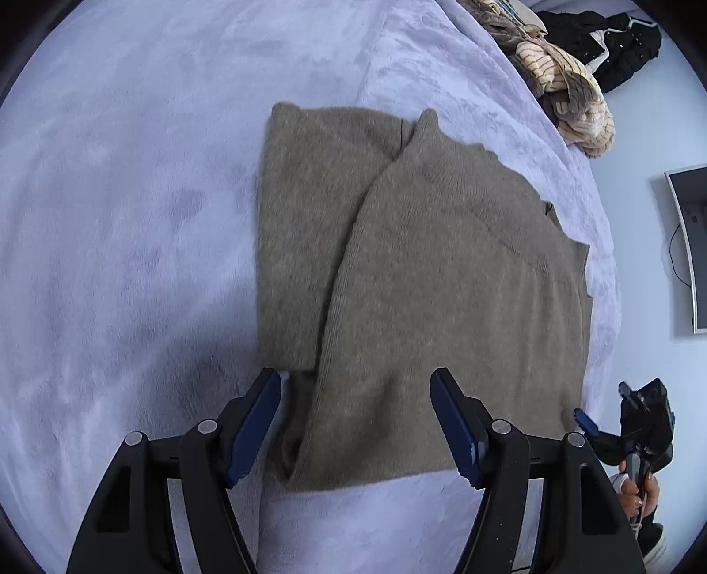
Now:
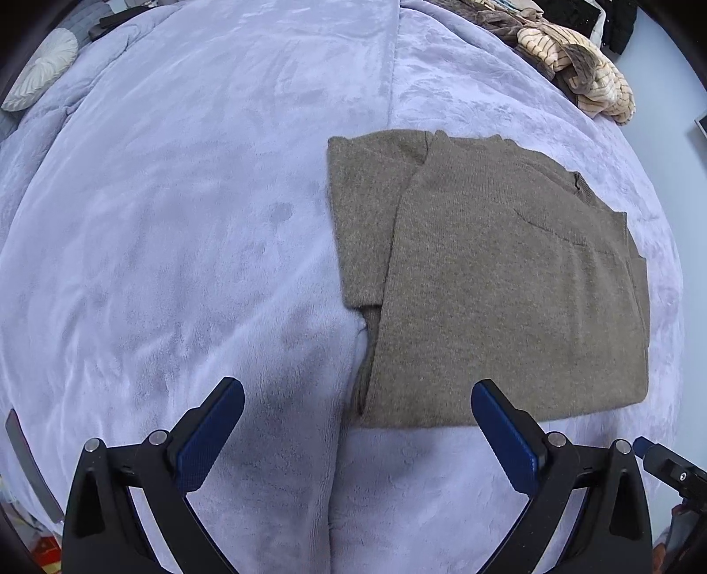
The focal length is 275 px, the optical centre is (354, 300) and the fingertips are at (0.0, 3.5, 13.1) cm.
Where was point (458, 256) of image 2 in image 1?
[417, 273]
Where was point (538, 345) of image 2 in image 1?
[493, 377]
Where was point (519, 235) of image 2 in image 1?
[487, 253]
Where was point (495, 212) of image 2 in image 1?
[465, 224]
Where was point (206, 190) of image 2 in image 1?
[96, 162]
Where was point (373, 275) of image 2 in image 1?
[305, 328]
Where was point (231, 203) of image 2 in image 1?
[123, 184]
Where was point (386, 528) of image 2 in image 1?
out of view
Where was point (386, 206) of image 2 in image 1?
[335, 215]
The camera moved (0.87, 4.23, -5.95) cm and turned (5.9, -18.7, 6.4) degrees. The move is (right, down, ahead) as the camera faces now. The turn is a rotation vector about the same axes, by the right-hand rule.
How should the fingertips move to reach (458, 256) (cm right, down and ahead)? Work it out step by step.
Same point in image 1: (417, 273)
Lens distortion: too large to triangulate
Depth ≈ 21.2 cm
Right of the camera ≈ 8.5 cm
Down from the camera ≈ -3.6 cm
Offset = (right, down, depth) − fingertips = (8.5, -3.6, 21.2) − (0.0, 3.5, 13.1) = (8.5, -7.1, 8.1) cm
Between the fingers? no
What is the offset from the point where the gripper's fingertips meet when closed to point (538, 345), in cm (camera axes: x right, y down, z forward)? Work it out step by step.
Same point in image 1: (493, 377)
Lens distortion: too large to triangulate
Depth ≈ 21.0 cm
Right of the camera ≈ 17.0 cm
Down from the camera ≈ 4.2 cm
Offset = (right, down, depth) − fingertips = (17.0, 4.2, 21.0) − (0.0, 3.5, 13.1) = (17.0, 0.7, 7.9) cm
Between the fingers? no
